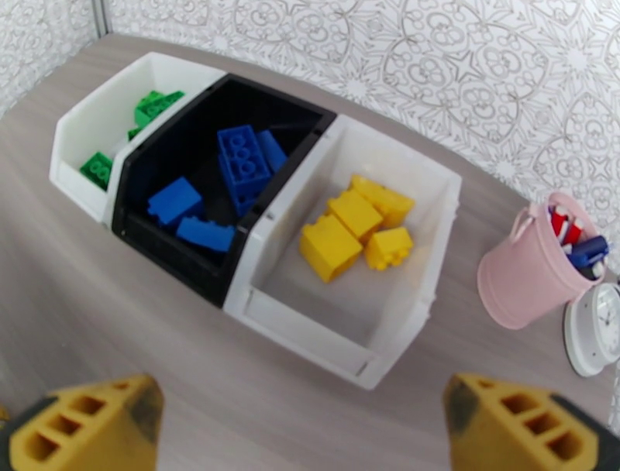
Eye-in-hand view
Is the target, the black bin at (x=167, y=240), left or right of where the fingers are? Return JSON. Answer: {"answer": "left"}
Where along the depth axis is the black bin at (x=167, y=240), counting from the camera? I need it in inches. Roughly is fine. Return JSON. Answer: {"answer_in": 9}
